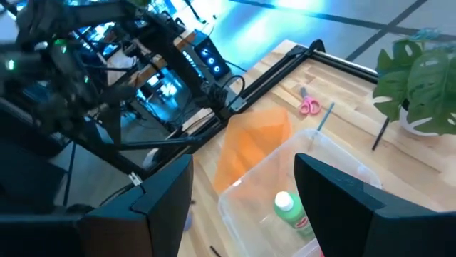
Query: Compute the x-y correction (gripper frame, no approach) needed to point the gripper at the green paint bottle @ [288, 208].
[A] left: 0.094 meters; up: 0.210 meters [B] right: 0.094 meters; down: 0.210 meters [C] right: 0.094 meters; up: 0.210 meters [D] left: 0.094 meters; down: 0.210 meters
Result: [B]
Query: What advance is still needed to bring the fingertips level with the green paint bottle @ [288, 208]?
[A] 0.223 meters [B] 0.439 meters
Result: [A]
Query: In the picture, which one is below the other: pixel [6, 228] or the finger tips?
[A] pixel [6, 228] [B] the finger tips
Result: [A]
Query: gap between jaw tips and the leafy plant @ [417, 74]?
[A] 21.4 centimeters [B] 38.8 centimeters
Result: [B]
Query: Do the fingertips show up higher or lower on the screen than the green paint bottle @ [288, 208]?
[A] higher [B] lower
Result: [A]
